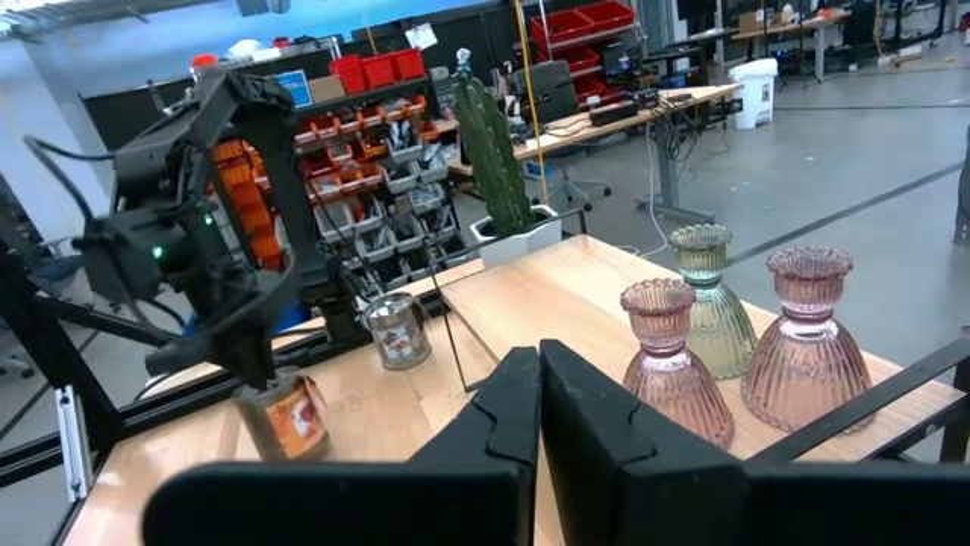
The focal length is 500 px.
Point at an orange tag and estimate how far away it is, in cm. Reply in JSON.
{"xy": [294, 411], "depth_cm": 53.8}
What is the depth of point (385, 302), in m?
0.72
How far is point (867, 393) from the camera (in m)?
0.24
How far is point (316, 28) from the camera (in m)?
4.43
